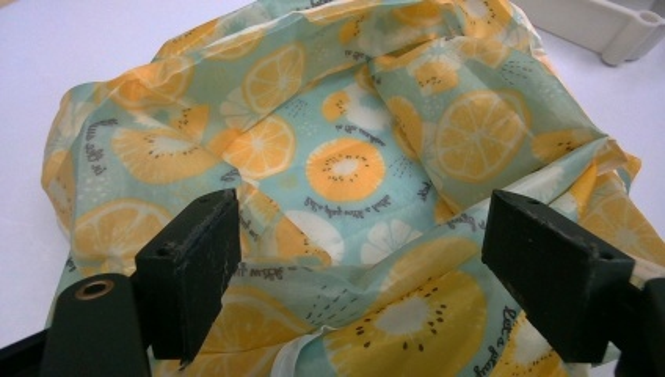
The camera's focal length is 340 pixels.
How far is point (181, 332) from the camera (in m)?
0.065
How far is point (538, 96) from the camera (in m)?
0.150
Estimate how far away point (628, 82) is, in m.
0.257
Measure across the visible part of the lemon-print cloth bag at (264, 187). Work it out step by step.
Actual size: about 27.2 cm
Endpoints: (44, 187), (628, 187)
Size in pixels = 628 - 44 = 584 px
